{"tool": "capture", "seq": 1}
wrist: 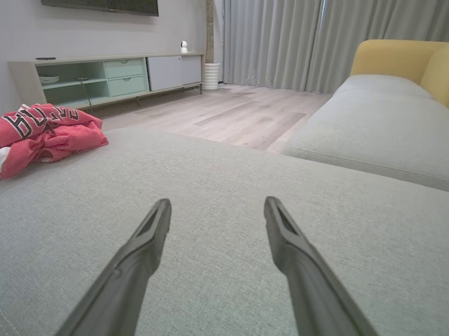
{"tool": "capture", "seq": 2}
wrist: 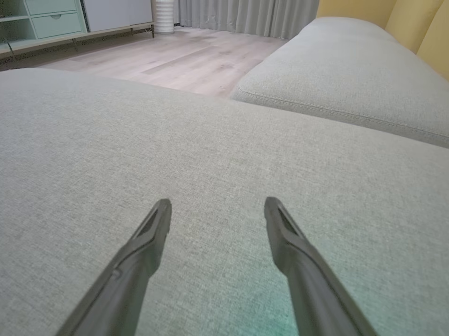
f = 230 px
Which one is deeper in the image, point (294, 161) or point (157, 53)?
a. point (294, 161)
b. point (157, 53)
b. point (157, 53)
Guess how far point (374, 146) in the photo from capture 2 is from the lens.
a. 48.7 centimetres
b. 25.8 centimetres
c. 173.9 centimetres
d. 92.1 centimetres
b. 25.8 centimetres
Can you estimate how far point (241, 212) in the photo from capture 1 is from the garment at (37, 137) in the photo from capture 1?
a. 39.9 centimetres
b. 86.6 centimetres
a. 39.9 centimetres
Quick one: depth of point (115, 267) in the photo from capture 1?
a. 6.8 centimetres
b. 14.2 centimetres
a. 6.8 centimetres
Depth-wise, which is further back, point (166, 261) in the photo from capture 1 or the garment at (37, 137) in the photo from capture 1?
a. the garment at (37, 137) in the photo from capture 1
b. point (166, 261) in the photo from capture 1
a. the garment at (37, 137) in the photo from capture 1
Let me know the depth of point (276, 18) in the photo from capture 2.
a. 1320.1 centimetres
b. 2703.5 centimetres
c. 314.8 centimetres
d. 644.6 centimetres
c. 314.8 centimetres
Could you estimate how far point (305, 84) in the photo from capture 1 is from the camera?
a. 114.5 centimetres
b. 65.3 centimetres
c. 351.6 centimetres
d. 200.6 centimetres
c. 351.6 centimetres
